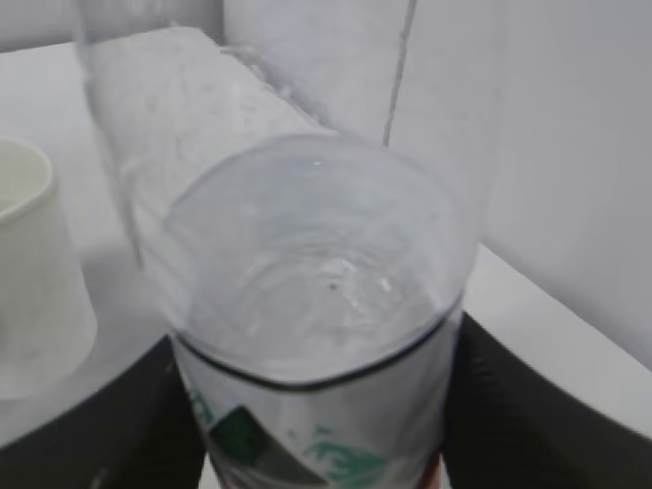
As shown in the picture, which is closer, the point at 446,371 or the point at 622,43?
the point at 446,371

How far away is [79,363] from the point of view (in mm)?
288

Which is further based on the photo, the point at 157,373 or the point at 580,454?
the point at 157,373

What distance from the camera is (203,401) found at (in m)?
0.08

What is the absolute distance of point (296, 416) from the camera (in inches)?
2.70

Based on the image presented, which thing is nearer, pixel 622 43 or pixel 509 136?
pixel 622 43

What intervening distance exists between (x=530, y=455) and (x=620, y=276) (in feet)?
1.01

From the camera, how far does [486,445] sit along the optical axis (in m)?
0.08

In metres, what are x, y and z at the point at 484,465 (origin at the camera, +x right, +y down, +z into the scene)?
(0.025, 0.038, 0.080)

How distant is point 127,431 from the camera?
0.07m

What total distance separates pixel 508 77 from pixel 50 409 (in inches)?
13.61

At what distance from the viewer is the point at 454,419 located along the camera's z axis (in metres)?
0.10

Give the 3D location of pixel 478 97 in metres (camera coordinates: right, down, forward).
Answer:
(0.112, -0.095, 0.374)

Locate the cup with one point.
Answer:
(31, 275)

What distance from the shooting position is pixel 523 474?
6.5cm

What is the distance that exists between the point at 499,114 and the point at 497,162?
0.119 feet

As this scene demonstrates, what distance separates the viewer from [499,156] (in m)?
0.37

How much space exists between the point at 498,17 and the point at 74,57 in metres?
0.50
